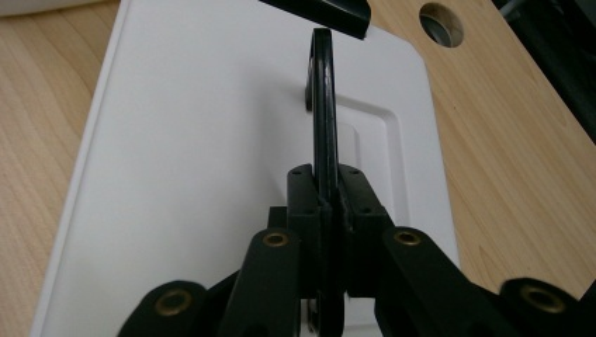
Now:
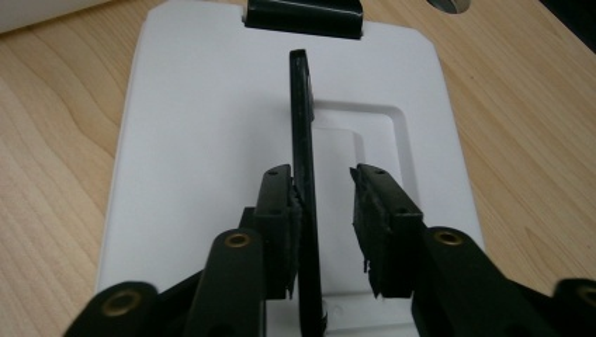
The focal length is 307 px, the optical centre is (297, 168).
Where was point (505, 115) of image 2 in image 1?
[478, 146]
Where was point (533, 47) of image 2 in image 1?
[511, 87]
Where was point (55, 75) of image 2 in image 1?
[80, 57]
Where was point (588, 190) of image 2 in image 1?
[536, 220]
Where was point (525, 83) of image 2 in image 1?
[499, 119]
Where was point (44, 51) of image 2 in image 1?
[72, 33]
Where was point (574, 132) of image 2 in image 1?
[533, 168]
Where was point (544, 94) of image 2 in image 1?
[514, 131]
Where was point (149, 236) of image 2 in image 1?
[158, 216]
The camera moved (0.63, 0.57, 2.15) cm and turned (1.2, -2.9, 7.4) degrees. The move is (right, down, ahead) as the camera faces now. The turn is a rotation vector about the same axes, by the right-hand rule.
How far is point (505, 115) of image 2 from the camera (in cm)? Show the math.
Same point in image 1: (478, 146)
Lens distortion: small
With the camera's turn undone = (478, 146) rotated by (-1.2, 2.9, -7.4) degrees = (495, 127)
Shift in y = 127 - 115 = 12 px
Pixels from centre = 127 - 168 = -41 px
Depth = (focal length * move down - pixels from centre * move ahead) / shift = (307 * 0.57 - (-41) * 2.15) / 12 = (174.99 - (-88.15)) / 12 = 263.14 / 12 = 21.9 cm
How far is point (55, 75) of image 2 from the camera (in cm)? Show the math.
Same point in image 1: (80, 57)
Lens distortion: small
With the camera's turn undone = (80, 57) rotated by (-1.2, 2.9, -7.4) degrees = (92, 94)
Shift in x = 92 - 55 = 37 px
Pixels from centre = 92 - 297 = -205 px
Depth = (focal length * move right - pixels from centre * move ahead) / shift = (307 * 0.63 - (-205) * 2.15) / 37 = (193.41 - (-440.75)) / 37 = 634.16 / 37 = 17.1 cm
